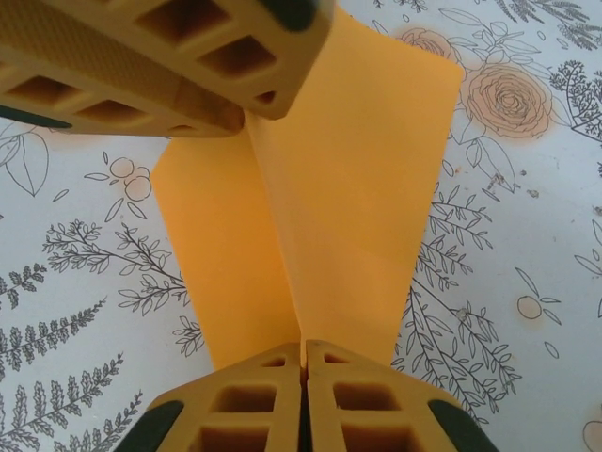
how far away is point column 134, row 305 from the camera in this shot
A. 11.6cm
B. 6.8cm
A
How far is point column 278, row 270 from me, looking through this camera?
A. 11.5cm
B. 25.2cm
A
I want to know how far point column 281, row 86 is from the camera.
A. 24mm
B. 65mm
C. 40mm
B
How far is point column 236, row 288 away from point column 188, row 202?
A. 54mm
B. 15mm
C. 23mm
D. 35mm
D
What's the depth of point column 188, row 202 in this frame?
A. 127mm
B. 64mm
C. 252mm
A
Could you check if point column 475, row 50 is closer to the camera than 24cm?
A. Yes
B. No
A
